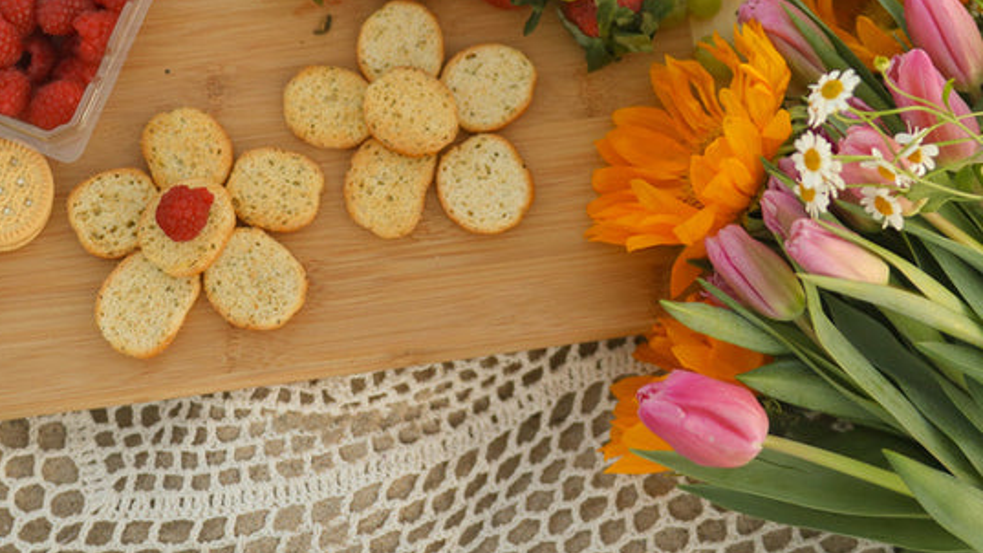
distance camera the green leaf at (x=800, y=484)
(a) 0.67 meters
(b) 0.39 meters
(a)
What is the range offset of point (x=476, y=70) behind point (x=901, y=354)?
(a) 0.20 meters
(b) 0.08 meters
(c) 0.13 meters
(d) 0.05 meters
(c)
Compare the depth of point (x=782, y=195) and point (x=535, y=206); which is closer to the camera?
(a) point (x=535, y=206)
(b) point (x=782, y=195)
(b)
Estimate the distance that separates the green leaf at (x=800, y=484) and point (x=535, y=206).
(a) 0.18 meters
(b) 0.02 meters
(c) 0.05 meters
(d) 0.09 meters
(a)
